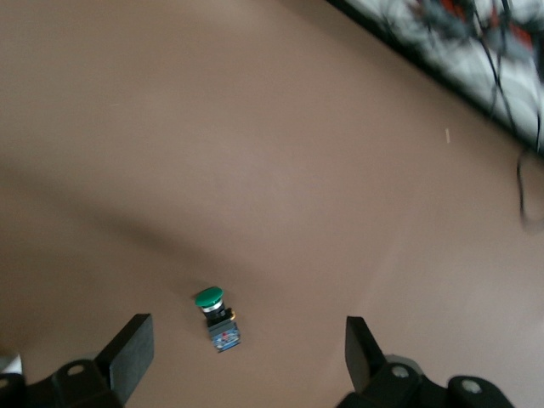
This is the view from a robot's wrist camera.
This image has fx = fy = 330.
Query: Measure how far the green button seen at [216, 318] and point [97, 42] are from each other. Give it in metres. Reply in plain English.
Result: Point [97, 42] lies at a distance from the green button seen at [216, 318] of about 0.38 m.
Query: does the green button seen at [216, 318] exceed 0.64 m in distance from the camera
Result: no
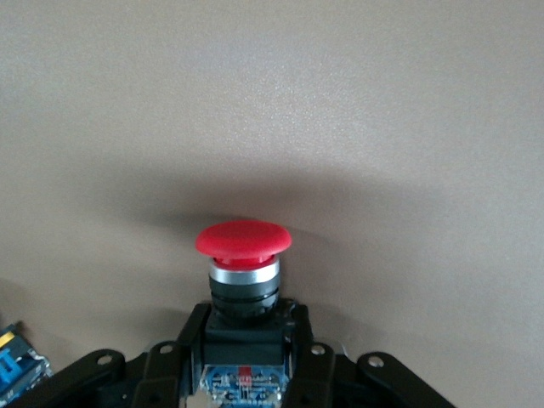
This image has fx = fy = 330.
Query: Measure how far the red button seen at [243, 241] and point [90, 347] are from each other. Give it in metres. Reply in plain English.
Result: Point [90, 347] lies at a distance from the red button seen at [243, 241] of about 0.11 m.
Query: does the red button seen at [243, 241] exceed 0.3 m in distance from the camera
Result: no
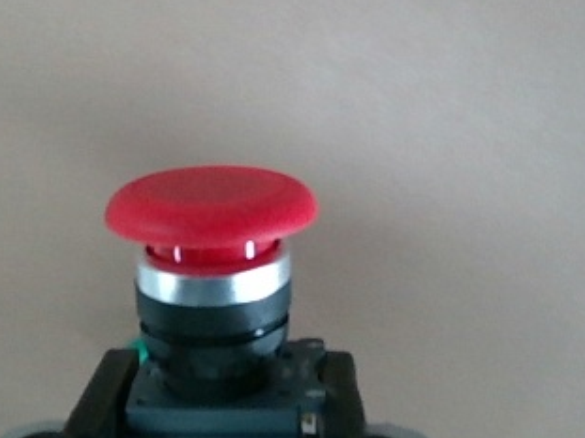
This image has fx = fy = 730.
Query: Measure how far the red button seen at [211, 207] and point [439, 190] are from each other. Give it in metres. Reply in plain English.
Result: Point [439, 190] lies at a distance from the red button seen at [211, 207] of about 0.31 m.
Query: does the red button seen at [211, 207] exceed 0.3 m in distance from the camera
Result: no
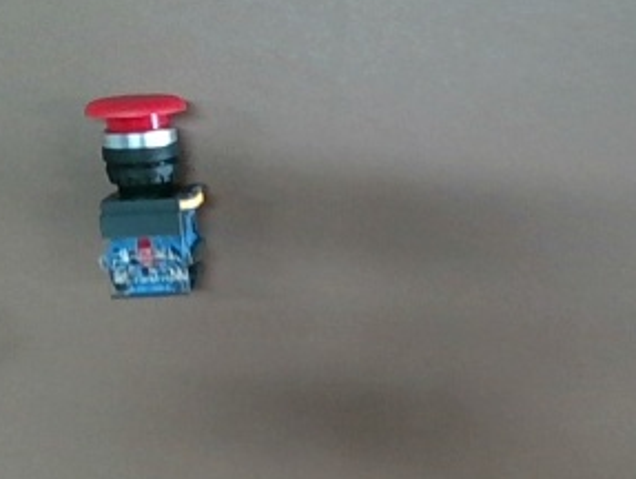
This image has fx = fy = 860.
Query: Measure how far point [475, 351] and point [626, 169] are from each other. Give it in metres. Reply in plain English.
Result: Point [626, 169] lies at a distance from point [475, 351] of about 0.10 m.
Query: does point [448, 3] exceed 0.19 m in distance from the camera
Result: yes
